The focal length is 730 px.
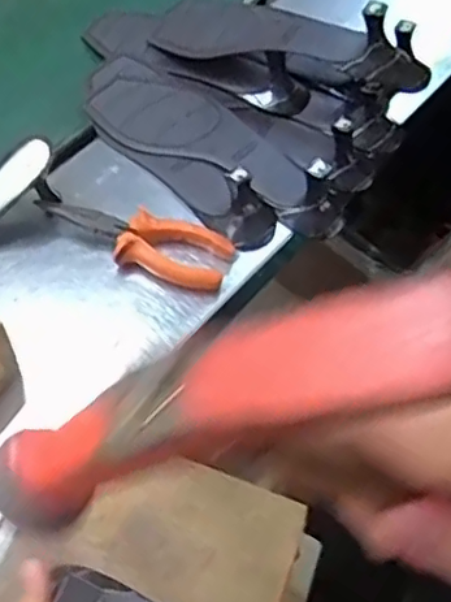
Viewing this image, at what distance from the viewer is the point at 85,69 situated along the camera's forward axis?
711 mm

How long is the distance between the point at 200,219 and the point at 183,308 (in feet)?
0.265

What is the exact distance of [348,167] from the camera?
609mm

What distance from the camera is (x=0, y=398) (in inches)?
19.43

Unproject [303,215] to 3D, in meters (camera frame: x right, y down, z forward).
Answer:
(0.059, -0.067, 0.576)

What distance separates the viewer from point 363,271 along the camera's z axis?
1.285 metres

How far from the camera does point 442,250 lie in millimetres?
1355

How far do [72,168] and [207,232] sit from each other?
149mm

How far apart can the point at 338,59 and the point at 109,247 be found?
24.1 cm

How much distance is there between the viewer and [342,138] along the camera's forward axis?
1.973ft

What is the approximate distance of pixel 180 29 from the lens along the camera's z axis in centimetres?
69.6

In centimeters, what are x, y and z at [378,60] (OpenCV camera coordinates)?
(12.2, -19.4, 60.0)

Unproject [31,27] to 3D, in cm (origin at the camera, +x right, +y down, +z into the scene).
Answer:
(-20.3, -28.4, 74.7)

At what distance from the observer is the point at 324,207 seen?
584 mm

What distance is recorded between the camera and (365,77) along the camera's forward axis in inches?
23.62
